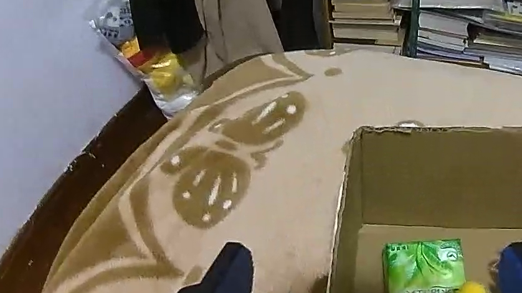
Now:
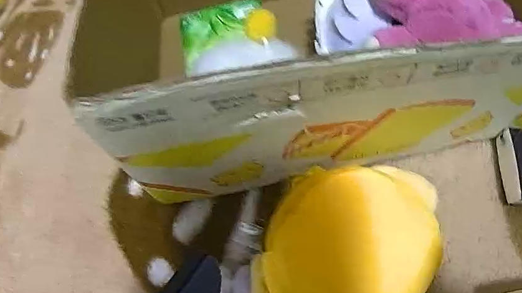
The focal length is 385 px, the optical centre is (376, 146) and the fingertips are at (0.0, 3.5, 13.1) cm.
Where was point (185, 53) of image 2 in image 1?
[390, 284]
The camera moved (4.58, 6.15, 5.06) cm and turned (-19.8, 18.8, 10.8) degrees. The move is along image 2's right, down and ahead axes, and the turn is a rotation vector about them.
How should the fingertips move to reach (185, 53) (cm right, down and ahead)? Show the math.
Same point in image 1: (390, 284)
Lens distortion: too large to triangulate
Estimated depth ~ 19.3 cm
Right of the camera ~ -10.7 cm
Down from the camera ~ -5.2 cm
From the fingertips = (right, down, depth) - fingertips = (-10.7, -5.2, 19.3) - (0.0, 3.5, 13.1) = (-10.7, -8.7, 6.2) cm
Between the fingers? no
